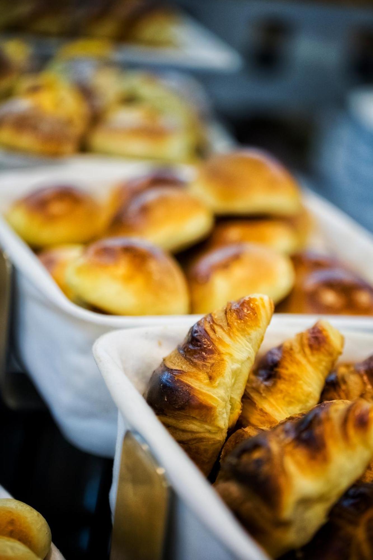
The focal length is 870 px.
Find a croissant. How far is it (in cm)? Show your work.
Position in the image: (209, 377)
Edges: (179, 442), (246, 296)
Size in pixels = √((246 − 179)² + (442 − 296)²) = 161 px
Actual size ≈ 9.3 cm
Depth = focal length × actual size ÷ size in pixels = 870 × 9.3 ÷ 161 = 50.3 cm
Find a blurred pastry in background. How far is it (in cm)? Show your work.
Position in the image: (129, 279)
Edges: (68, 266), (187, 291)
Size in pixels = √((187 − 68)² + (291 − 266)²) = 122 px
Actual size ≈ 8.8 cm
Depth = focal length × actual size ÷ size in pixels = 870 × 8.8 ÷ 122 = 62.8 cm
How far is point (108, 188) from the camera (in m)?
0.848
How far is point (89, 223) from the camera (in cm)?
75.9
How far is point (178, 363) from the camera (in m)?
0.508
